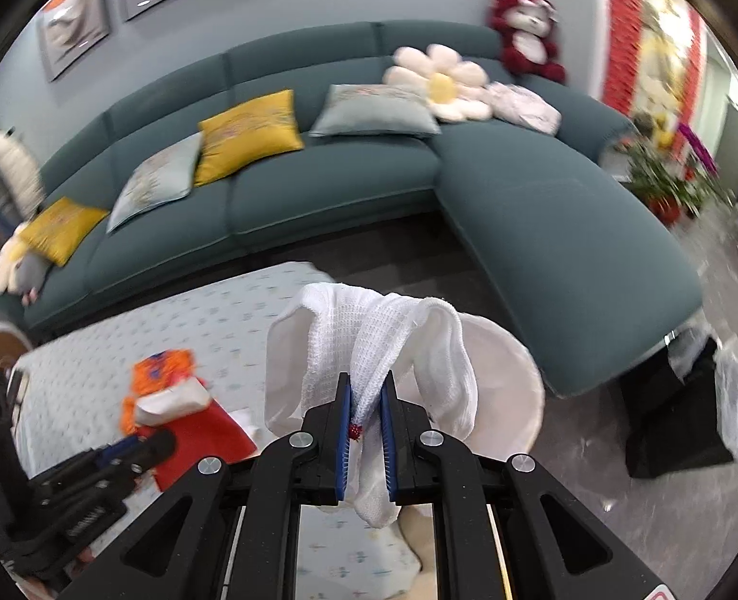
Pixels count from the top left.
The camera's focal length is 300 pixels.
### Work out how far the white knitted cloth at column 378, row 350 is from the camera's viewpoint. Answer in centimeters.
Roughly 12.2 cm.

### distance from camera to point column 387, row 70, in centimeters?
Roughly 108.5 cm.

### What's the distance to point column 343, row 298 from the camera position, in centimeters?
Roughly 13.5 cm.

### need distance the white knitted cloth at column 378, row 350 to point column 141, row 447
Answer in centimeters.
Roughly 15.8 cm.

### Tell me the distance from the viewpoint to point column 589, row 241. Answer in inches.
Roughly 22.0 in.

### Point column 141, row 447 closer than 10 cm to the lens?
No.

